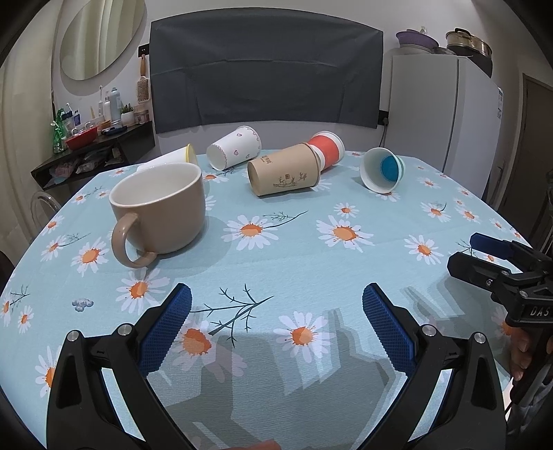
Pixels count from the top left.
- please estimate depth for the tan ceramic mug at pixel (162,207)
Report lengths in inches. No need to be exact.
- Approximately 6 in.
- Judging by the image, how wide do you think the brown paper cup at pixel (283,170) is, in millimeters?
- Approximately 57 mm.
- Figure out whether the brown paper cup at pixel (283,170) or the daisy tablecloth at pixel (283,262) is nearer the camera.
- The daisy tablecloth.
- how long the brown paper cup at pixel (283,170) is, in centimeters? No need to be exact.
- Approximately 10 cm.
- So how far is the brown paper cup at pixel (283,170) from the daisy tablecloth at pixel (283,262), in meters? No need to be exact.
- Approximately 0.13 m.
